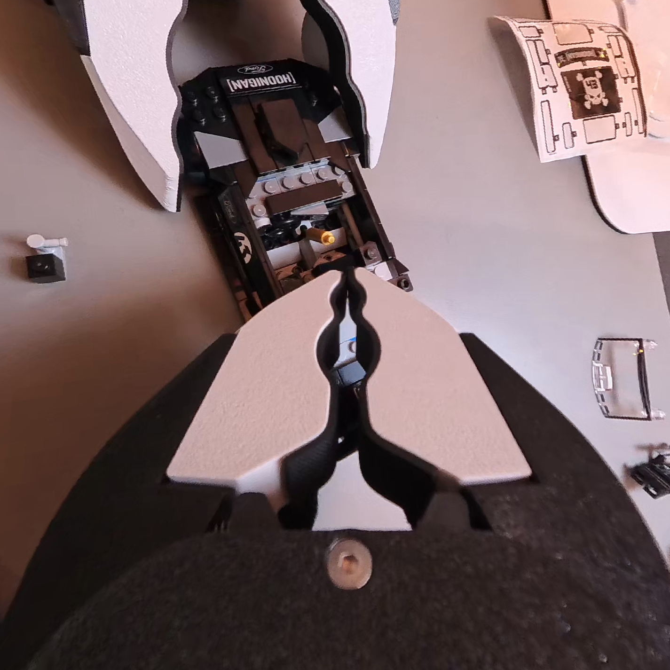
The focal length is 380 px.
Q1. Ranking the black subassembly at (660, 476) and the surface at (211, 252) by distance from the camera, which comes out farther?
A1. the black subassembly at (660, 476)

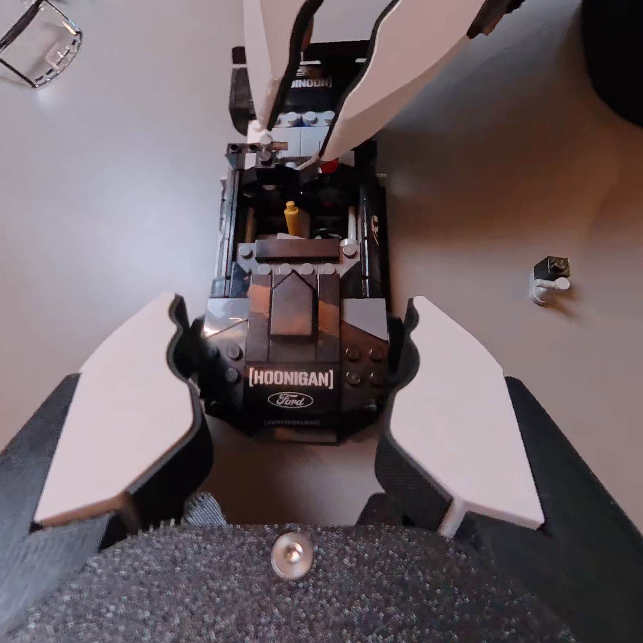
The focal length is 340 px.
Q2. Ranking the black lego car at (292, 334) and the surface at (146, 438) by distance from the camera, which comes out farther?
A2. the black lego car at (292, 334)

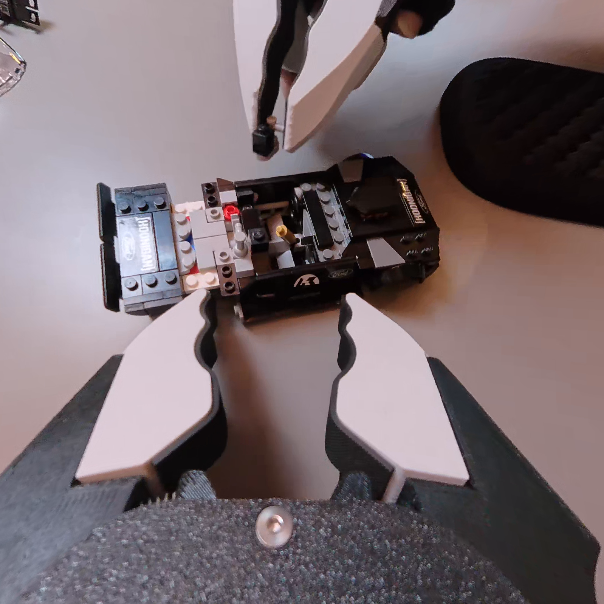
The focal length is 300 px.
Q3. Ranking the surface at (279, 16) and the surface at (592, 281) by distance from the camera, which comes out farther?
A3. the surface at (592, 281)

